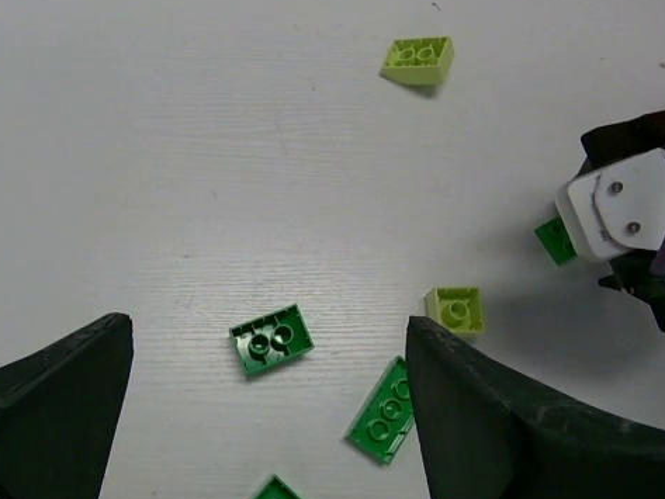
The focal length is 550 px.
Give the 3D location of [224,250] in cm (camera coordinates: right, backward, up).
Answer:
(-7.7, -38.9, -0.1)

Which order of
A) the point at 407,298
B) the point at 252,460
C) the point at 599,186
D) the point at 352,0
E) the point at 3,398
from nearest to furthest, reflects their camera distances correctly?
the point at 3,398, the point at 599,186, the point at 252,460, the point at 407,298, the point at 352,0

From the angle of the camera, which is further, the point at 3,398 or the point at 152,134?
the point at 152,134

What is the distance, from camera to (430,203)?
1.405ft

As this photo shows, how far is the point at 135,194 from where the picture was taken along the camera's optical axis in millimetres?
392

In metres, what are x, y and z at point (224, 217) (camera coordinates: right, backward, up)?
(-0.079, -0.397, 0.023)

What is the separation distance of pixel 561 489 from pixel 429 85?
43.3 cm

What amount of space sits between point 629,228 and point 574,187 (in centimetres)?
3.0

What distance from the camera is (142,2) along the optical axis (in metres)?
0.447

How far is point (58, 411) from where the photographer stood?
99mm

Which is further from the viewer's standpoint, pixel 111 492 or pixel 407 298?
pixel 407 298

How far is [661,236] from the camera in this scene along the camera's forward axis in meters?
0.262

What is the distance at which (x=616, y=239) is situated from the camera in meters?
0.265

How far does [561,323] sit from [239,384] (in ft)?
0.774

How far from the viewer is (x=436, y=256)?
16.31 inches

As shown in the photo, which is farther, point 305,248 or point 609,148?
point 305,248

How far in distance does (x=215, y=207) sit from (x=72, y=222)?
4.02 inches

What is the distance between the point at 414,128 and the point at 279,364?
8.47 inches

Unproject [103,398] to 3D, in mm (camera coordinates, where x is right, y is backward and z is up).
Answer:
(-53, -123, -35)

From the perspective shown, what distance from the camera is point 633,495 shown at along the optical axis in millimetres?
53

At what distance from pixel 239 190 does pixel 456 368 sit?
0.322 metres

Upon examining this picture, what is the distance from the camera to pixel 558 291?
421mm

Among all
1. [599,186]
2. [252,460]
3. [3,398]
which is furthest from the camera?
[252,460]
